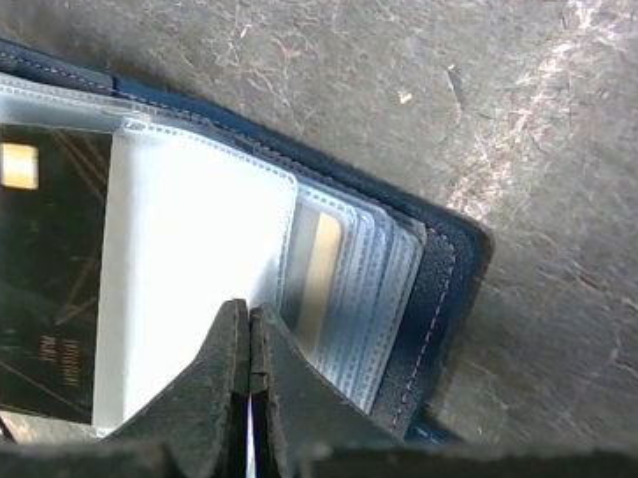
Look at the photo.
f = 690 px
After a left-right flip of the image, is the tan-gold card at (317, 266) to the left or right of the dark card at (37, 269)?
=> Left
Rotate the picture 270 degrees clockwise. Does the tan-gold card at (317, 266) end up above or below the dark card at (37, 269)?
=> Above
